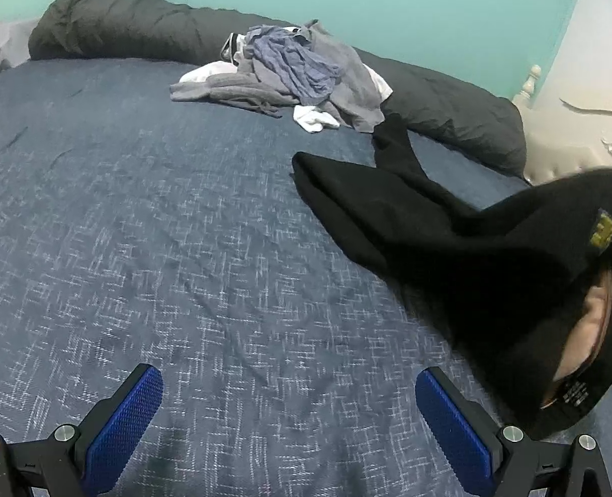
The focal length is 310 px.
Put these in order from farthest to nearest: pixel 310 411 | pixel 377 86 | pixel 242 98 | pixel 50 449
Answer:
pixel 377 86, pixel 242 98, pixel 310 411, pixel 50 449

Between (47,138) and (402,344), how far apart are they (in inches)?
19.59

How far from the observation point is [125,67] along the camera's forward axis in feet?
1.937

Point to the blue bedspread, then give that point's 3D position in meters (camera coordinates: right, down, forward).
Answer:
[136,234], at (-0.141, -0.014, 0.232)

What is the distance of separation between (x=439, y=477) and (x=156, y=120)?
0.553 metres

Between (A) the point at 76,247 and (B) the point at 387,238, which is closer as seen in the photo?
(A) the point at 76,247

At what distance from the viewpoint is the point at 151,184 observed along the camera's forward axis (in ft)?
0.943

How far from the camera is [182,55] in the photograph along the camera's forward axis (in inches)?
26.56

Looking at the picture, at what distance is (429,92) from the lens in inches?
35.33

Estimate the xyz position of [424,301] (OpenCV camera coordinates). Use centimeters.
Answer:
(12.7, 5.5, 31.1)

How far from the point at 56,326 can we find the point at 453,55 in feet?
4.874

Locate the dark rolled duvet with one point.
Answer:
(110, 22)

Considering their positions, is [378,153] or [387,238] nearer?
[387,238]

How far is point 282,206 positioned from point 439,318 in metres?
0.209

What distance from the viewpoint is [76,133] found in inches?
12.65

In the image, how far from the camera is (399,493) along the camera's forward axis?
5.99 inches

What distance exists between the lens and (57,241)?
0.631 feet

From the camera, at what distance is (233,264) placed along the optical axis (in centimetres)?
25.2

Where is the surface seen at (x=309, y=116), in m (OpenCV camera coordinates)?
(0.010, -0.285, 0.626)
